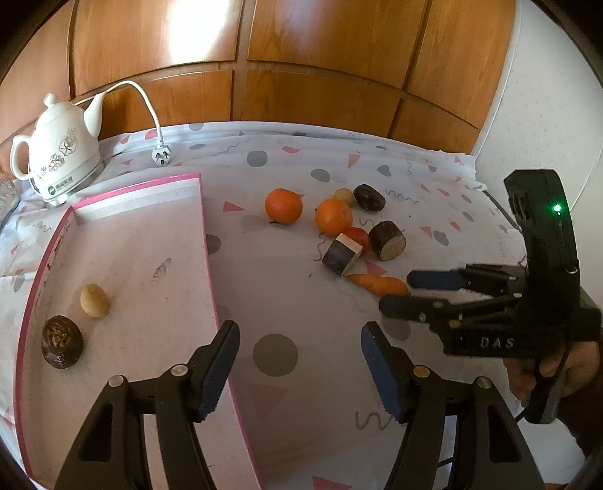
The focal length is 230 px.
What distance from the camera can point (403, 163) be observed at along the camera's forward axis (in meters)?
0.391

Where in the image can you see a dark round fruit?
[61,341]

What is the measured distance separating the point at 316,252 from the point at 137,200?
0.217m

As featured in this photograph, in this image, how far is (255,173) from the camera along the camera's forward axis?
12.00 inches

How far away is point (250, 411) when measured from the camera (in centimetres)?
11.9

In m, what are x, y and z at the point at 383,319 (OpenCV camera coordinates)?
(0.070, 0.048, 0.181)

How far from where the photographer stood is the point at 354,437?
0.115 meters

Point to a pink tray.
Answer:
(205, 241)

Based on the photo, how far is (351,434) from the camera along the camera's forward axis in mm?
116

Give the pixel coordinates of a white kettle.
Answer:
(57,153)

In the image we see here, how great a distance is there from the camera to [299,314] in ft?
0.570

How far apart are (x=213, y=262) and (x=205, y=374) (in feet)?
0.436

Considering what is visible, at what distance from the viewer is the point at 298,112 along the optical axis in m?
0.420

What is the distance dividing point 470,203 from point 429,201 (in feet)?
0.570

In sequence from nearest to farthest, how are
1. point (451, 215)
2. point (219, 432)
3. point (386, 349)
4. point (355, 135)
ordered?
point (386, 349), point (219, 432), point (451, 215), point (355, 135)

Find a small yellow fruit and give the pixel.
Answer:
(95, 300)

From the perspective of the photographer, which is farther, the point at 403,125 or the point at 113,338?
the point at 403,125

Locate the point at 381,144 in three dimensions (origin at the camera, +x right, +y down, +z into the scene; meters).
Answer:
(0.199, -0.283, 0.480)

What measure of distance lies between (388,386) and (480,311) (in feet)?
0.290

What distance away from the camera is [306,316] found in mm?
174

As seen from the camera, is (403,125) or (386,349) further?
(403,125)
